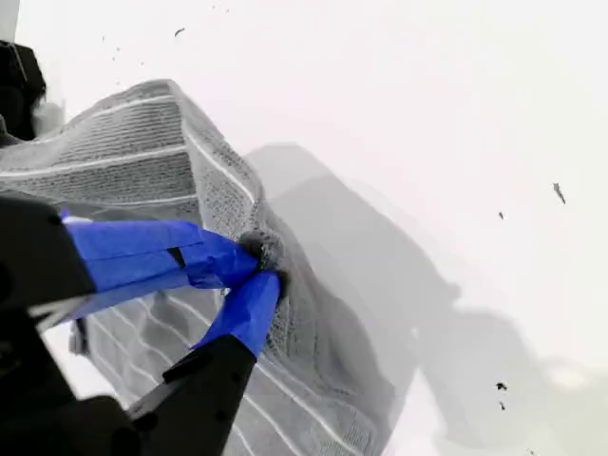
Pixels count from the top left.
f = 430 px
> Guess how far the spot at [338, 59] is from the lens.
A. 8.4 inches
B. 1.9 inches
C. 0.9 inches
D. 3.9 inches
A. 8.4 inches
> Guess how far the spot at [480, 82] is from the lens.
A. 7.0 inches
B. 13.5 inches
A. 7.0 inches
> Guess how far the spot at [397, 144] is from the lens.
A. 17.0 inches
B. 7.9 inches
B. 7.9 inches
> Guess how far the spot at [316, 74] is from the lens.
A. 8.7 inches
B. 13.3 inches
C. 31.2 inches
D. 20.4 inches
A. 8.7 inches
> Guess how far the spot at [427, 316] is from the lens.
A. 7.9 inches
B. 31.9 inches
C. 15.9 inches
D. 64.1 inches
A. 7.9 inches
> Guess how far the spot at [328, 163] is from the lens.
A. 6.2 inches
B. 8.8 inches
B. 8.8 inches
